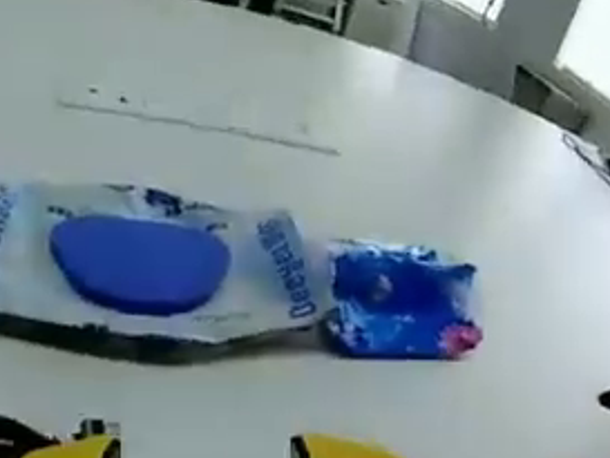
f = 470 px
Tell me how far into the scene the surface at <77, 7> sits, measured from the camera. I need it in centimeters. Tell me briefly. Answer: Depth: 63 cm.
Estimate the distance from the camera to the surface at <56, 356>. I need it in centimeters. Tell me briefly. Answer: Approximately 20 cm.
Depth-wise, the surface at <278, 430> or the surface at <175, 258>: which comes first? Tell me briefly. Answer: The surface at <278, 430>.
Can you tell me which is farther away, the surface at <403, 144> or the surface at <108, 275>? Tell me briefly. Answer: It would be the surface at <403, 144>.
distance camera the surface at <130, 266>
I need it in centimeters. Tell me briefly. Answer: I'd estimate 25 cm.
